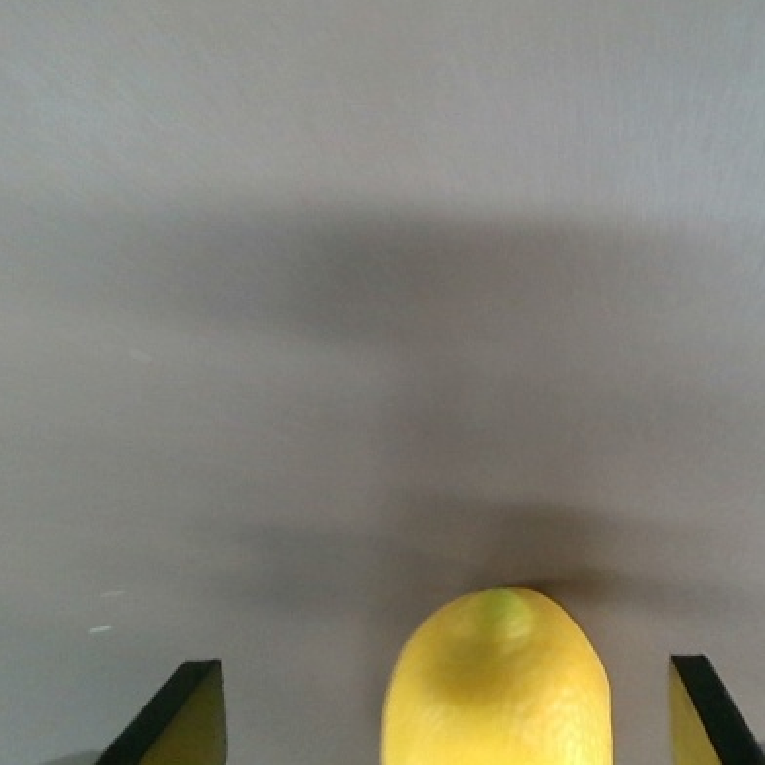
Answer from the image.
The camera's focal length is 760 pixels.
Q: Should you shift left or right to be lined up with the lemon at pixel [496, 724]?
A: Right.
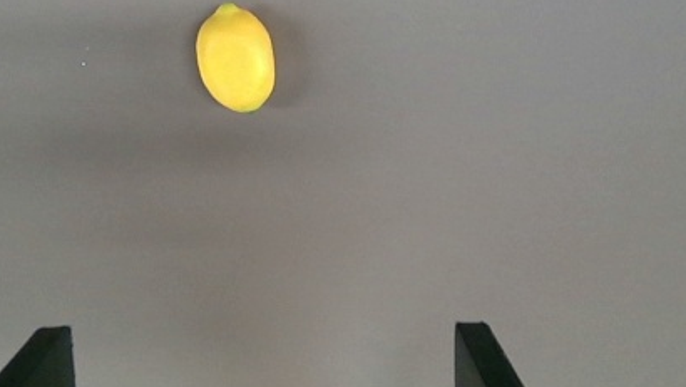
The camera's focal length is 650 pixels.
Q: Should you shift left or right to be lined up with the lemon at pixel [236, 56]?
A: Left.
